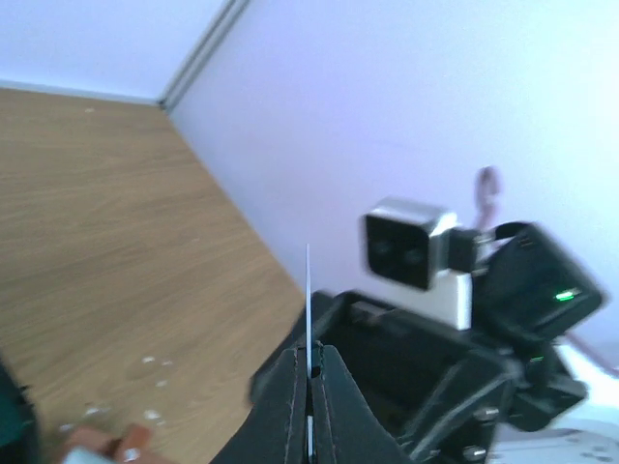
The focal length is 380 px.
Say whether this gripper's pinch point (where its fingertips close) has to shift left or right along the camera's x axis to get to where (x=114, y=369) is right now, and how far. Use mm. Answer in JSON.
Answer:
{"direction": "left", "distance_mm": 206}

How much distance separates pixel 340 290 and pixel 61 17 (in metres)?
0.630

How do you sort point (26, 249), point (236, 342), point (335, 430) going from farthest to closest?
point (236, 342) > point (26, 249) > point (335, 430)

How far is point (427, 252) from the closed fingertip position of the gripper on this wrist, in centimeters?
11.3

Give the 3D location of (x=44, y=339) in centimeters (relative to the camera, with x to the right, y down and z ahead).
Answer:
(-26.0, 10.2, 37.0)

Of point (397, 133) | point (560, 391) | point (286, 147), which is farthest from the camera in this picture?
point (286, 147)

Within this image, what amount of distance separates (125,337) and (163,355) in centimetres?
5.0

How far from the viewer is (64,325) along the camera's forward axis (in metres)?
0.392

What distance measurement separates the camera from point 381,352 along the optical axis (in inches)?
7.94

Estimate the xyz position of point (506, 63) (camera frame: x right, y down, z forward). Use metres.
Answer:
(0.301, -0.263, 0.570)

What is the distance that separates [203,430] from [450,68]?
0.625 m

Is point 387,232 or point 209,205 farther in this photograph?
point 209,205

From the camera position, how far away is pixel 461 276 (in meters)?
0.190

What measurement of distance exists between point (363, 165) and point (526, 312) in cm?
49.5

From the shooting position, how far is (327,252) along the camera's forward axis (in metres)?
0.758

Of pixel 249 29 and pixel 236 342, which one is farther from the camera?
pixel 249 29

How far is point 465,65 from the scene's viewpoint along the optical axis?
59.3 cm

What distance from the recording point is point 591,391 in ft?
0.951

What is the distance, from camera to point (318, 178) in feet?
2.401

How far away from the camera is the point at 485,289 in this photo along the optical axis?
0.244 metres

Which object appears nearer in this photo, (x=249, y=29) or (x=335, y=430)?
(x=335, y=430)

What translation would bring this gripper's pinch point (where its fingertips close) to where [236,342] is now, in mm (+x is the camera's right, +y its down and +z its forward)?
(-103, 119, 448)

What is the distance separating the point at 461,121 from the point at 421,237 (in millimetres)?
505

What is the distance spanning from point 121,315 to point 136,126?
394 mm

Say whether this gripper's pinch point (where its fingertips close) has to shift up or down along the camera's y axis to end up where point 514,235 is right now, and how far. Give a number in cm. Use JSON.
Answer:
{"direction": "up", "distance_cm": 3.5}

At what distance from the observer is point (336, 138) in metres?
0.702

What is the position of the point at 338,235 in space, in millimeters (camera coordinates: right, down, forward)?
(60, -1, 741)
